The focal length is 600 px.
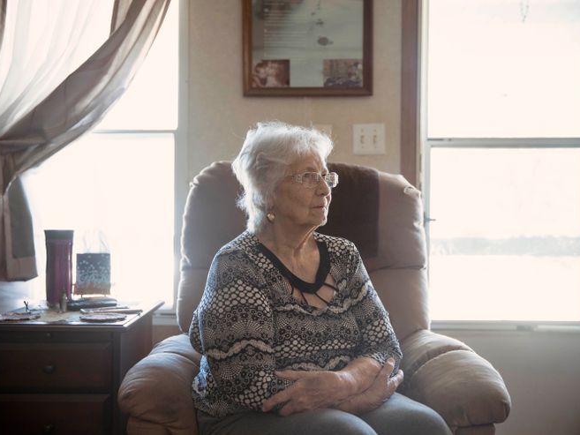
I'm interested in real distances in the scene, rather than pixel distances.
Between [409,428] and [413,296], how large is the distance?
2.05ft

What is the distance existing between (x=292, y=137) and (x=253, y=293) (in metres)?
0.45

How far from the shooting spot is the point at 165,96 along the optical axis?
2.40 meters

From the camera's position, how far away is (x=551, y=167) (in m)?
2.40

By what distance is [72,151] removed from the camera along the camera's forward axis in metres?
2.34

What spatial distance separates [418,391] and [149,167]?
138 cm

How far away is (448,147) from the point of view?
94.3 inches

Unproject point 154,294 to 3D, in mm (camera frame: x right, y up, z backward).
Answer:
(-549, -310, -2414)

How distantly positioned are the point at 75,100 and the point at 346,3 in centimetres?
107

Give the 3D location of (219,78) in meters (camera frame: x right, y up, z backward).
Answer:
(-0.27, 0.54, -2.32)

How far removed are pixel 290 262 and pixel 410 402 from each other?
47cm

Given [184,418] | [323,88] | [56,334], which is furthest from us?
[323,88]

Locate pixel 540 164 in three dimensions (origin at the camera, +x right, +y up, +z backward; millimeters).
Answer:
(994, 210, -2400)

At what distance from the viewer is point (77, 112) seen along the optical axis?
215cm

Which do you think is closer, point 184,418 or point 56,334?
point 184,418

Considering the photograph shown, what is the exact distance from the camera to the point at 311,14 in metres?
2.29

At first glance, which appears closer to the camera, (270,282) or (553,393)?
(270,282)

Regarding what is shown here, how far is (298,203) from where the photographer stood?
62.8 inches

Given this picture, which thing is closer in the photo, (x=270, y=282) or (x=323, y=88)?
(x=270, y=282)

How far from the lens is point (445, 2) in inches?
94.9

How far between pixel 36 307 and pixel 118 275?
425 mm

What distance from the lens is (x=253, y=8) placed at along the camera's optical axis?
2.30 meters

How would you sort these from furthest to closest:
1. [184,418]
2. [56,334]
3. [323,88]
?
[323,88], [56,334], [184,418]
